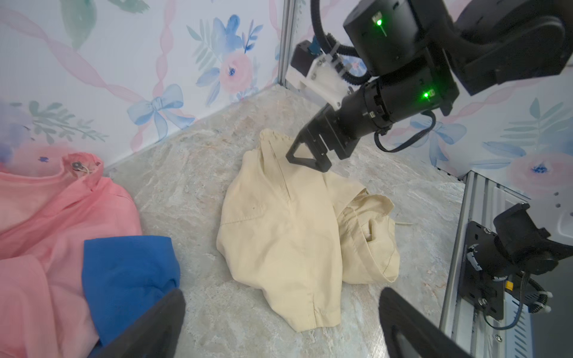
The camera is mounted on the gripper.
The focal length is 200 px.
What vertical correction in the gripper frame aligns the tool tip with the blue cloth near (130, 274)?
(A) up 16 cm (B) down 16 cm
(B)
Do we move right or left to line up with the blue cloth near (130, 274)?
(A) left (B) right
(A)
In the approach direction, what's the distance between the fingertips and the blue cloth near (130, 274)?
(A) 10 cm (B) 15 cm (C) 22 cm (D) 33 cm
(B)
